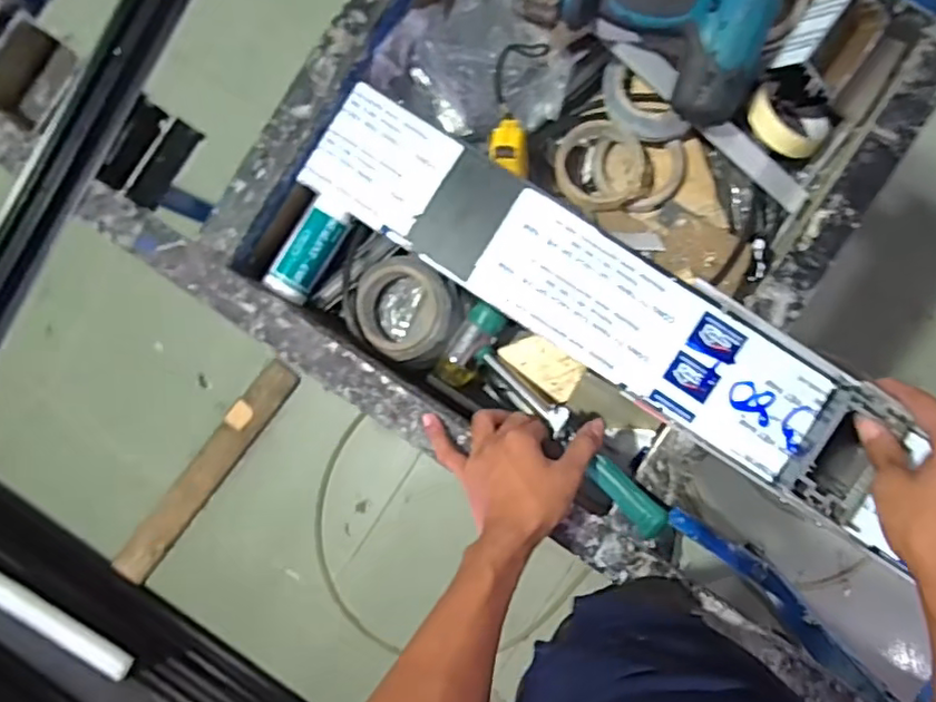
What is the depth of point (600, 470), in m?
0.63
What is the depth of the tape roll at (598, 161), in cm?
71.6
